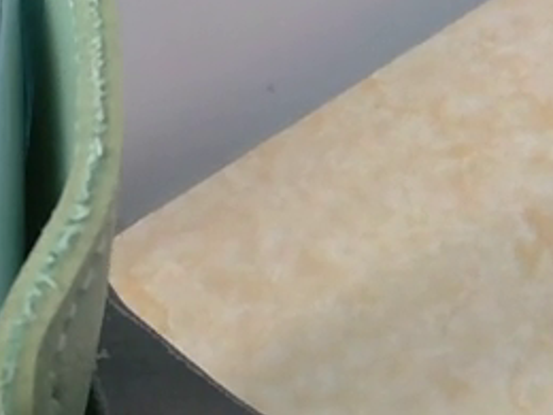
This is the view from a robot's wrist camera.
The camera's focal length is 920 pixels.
Question: The surface at (x=449, y=5) and the surface at (x=392, y=230): which of them is farther from the lens? Tell me briefly.
Answer: That's the surface at (x=449, y=5).

Question: Length of the straight line joining the surface at (x=449, y=5) and the surface at (x=392, y=230) in centimetres? Tell me briefly.
Answer: Looks like 24.7 cm.

Question: Tell which is farther away: the surface at (x=407, y=41) or the surface at (x=84, y=205). Tell me briefly.
Answer: The surface at (x=407, y=41) lies farther out.

Question: Compute the depth of the surface at (x=498, y=39) in camera coordinates. I need it in centimetres. Tell me briefly.
Answer: Maybe 71.2 cm.

Question: Tell me how far it is between the surface at (x=498, y=39) and the surface at (x=517, y=158). I need it in centimetres. Tell me briefly.
Answer: Just about 11.8 cm.

Question: What's the camera's distance to the surface at (x=475, y=128) in centimetres? Tell me briefly.
Answer: Roughly 66.6 cm.

Question: Find the distance between the surface at (x=407, y=41) and the surface at (x=84, y=205). I need it in centimetres. Tell me briefly.
Answer: 74.7 cm

Question: Say the depth of the surface at (x=517, y=158). I need it in centimetres. Tell me briefly.
Answer: The camera is 63.6 cm from the surface at (x=517, y=158).

